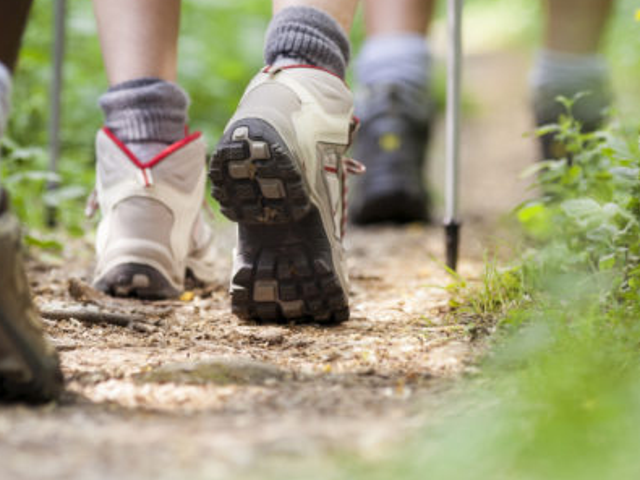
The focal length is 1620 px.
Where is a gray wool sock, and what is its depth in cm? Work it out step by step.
Location: (307, 41)
Endpoints: (268, 30), (349, 52)
Size in the image = sqrt((349 - 268)**2 + (52 - 30)**2) = 84 px
True size ~ 8.9 cm
Depth = focal length * true size / size in the image = 1620 * 8.9 / 84 = 171.6 cm
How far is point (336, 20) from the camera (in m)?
1.740
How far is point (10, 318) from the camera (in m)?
1.317
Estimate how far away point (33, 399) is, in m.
1.347
